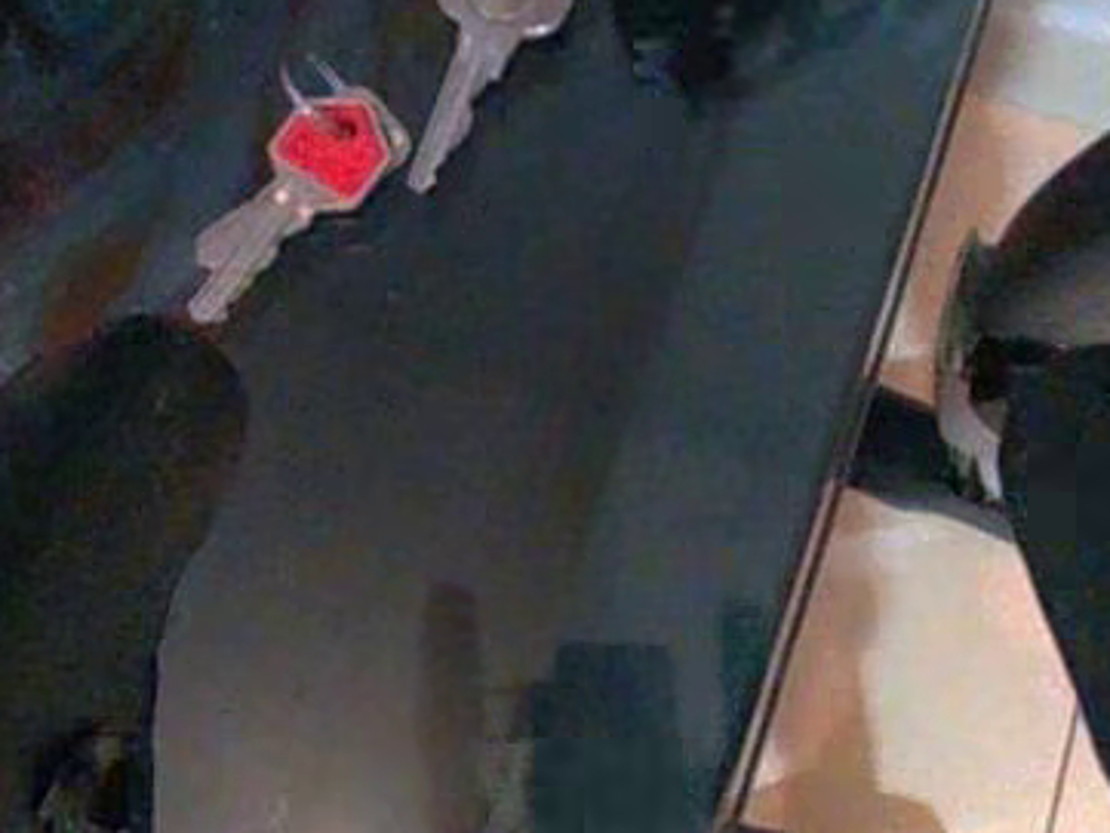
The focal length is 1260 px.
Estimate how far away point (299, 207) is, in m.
0.25
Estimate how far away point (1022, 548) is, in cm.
10.1
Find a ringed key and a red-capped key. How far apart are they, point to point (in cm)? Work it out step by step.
Ringed key: pixel (496, 4), depth ≈ 25.7 cm
Red-capped key: pixel (339, 142), depth ≈ 25.0 cm
Difference across the image ≈ 4.3 cm
Depth difference = 25.7 − 25.0 = 0.7 cm
Total distance = √(difference across the image² + depth difference²) = √(4.3² + 0.7²) = 4.4 cm
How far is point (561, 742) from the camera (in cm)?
23.1
